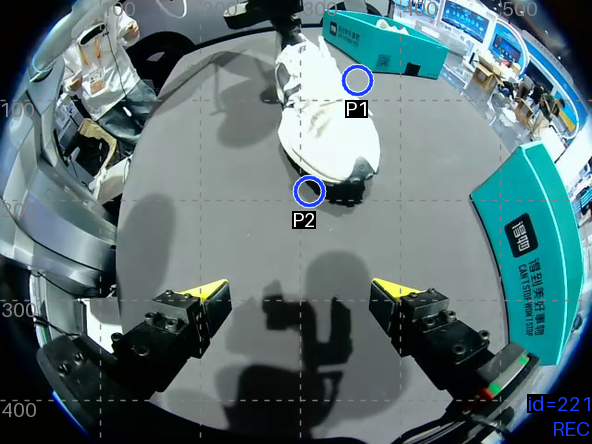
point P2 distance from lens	254mm
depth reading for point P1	381mm
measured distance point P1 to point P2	341mm
